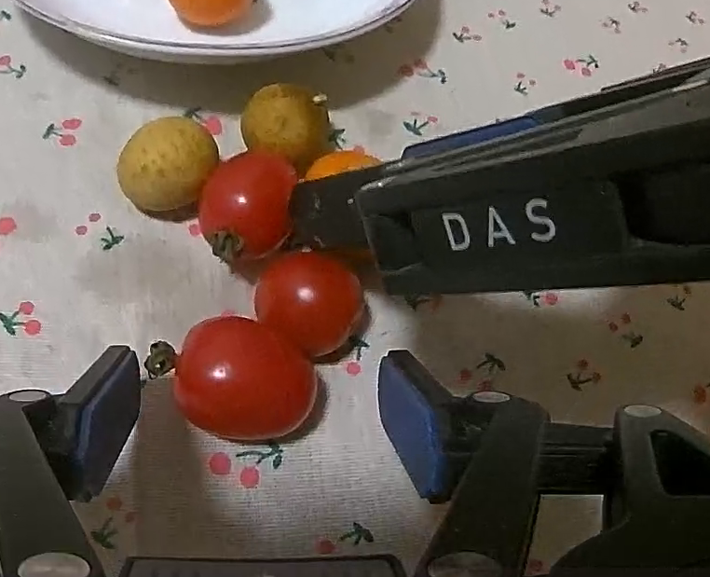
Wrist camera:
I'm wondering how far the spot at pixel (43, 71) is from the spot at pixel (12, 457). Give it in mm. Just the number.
183
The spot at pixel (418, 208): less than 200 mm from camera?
Yes.
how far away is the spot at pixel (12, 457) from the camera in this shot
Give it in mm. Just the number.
82
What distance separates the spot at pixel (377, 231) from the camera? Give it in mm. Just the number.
123
